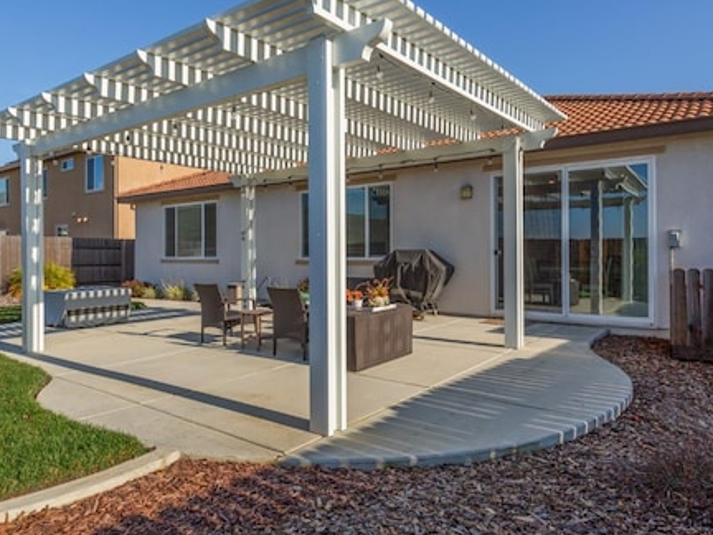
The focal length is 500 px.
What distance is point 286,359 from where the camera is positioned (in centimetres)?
647

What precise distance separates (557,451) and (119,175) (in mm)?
19298

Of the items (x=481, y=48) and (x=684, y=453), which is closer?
(x=684, y=453)

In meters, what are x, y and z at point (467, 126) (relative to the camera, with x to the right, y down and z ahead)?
(1.61, -2.07, 7.36)

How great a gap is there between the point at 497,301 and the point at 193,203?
30.5ft

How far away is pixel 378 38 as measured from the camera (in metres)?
3.58

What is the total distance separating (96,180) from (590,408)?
20668 millimetres

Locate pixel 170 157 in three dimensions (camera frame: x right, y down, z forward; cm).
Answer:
(-360, -213, 951)

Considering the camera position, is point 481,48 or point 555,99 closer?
point 481,48

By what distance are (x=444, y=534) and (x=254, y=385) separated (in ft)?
9.94

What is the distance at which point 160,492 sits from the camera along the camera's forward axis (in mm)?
2993

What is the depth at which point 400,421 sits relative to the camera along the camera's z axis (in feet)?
13.7

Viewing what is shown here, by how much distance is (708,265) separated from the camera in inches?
299

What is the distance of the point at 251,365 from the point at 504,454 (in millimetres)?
3380

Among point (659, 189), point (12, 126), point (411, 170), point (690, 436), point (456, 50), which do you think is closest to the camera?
point (690, 436)

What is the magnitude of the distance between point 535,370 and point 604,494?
2888mm

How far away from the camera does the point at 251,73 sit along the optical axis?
442 cm

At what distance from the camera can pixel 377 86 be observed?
6.01 metres

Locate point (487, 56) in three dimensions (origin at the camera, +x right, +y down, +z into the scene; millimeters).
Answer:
(1317, -2134, 5096)

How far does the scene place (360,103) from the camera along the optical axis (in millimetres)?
6359

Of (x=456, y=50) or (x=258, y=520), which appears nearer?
(x=258, y=520)

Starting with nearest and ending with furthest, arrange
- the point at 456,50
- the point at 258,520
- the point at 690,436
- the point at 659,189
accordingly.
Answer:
the point at 258,520, the point at 690,436, the point at 456,50, the point at 659,189

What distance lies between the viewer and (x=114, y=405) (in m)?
4.60
